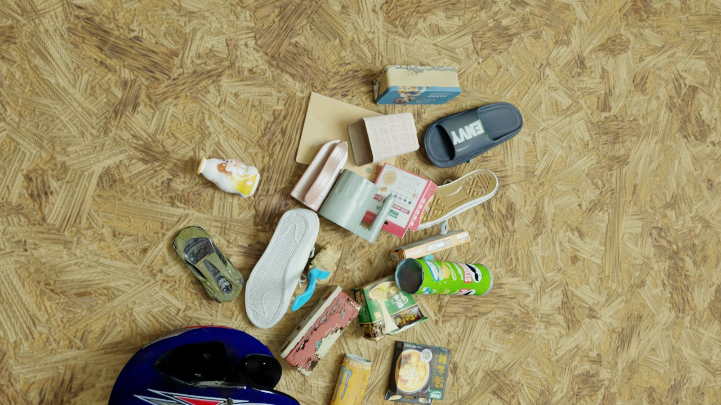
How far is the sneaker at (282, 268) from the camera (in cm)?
98.1
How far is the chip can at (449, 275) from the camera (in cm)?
104.3
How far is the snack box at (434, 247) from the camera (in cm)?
107.8
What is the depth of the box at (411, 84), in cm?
107.6
